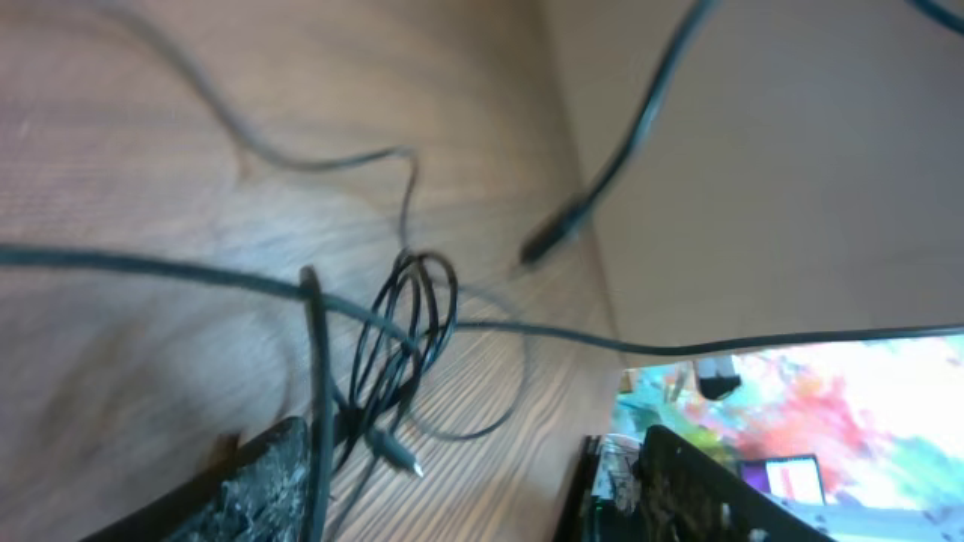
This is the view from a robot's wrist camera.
The small plug near x=386, y=446 lies roughly twenty centimetres from the fingertips.
